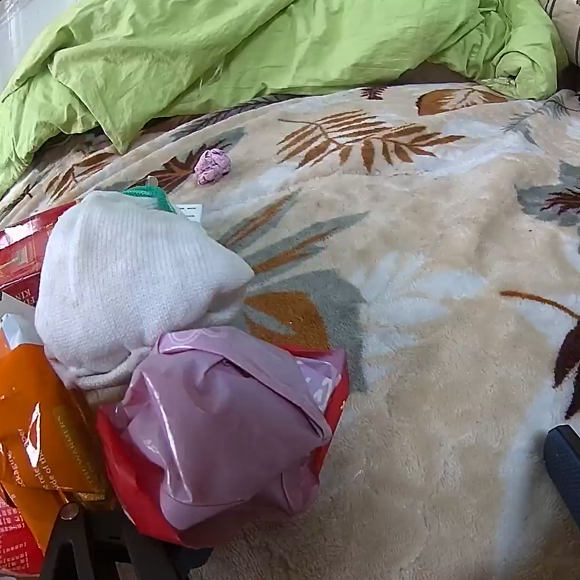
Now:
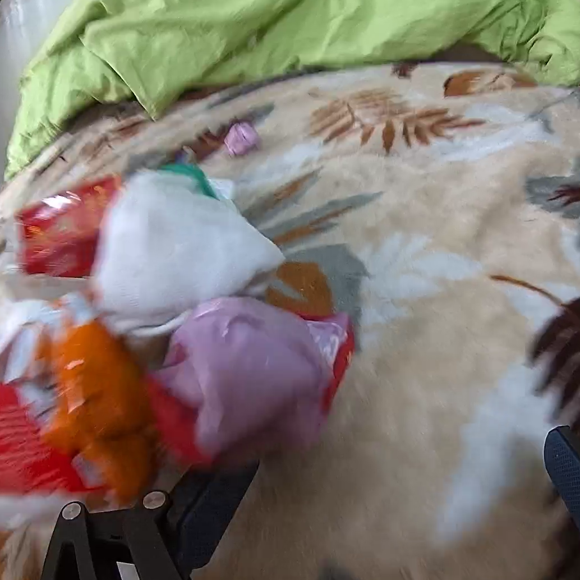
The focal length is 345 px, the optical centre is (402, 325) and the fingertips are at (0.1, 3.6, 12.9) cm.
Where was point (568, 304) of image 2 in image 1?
out of view
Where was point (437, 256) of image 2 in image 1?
[438, 275]
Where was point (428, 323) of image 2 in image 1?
[440, 350]
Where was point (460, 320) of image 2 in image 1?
[475, 342]
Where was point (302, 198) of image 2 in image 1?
[281, 222]
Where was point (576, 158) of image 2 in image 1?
[560, 166]
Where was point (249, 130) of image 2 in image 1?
[220, 156]
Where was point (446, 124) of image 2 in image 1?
[425, 141]
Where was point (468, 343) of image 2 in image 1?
[487, 368]
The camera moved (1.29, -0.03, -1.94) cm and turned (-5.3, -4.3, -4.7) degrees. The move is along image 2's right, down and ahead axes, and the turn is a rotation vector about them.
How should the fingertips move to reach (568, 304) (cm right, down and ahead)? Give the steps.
Same point in image 1: out of view, so can't triangulate
Estimated depth ≈ 15.6 cm
Right of the camera ≈ 8.2 cm
Down from the camera ≈ -1.0 cm
From the fingertips = (right, down, depth) - fingertips = (8.2, -1.0, 15.6) - (0.1, 3.6, 12.9) = (8.1, -4.6, 2.7) cm
Would closing now pinch that exact spot? no
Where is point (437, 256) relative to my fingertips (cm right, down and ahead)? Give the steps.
Same point in image 1: (438, 275)
Lens distortion: small
Corrected for the turn = (438, 275) rotated by (5.3, 4.3, 4.7) degrees = (471, 245)
Shift in x = 471 - 437 = 34 px
Pixels from centre = 471 - 402 = 69 px
Depth = (focal length × move right - pixels from centre × move ahead) / shift = (345 × 1.29 - 69 × (-1.94)) / 34 = (445.05 - (-133.86)) / 34 = 578.91 / 34 = 17.0 cm
Right of the camera = (x - centre x) × depth / focal length = (437 - 402) × 17.0 / 345 = 1.7 cm
Down from the camera = (y - centre y) × depth / focal length = (256 - 325) × 17.0 / 345 = -3.4 cm
From the fingertips = (right, down, depth) - fingertips = (1.7, -3.4, 17.0) - (0.1, 3.6, 12.9) = (1.6, -7.0, 4.1) cm
Would closing now pinch that exact spot? no
